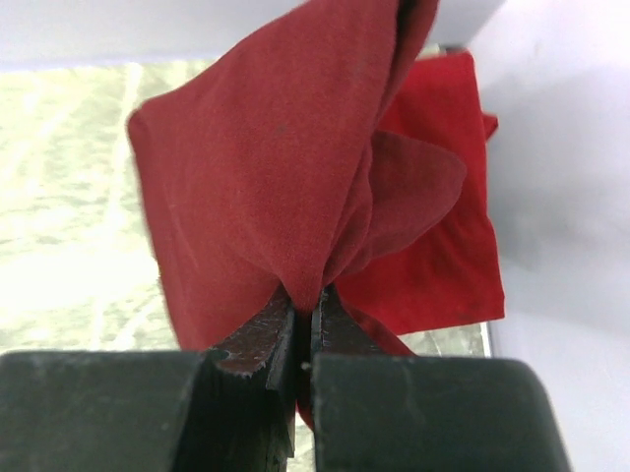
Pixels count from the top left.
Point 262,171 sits 12 centimetres from the camera.
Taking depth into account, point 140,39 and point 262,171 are 32 centimetres apart.
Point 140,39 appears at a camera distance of 35 centimetres.
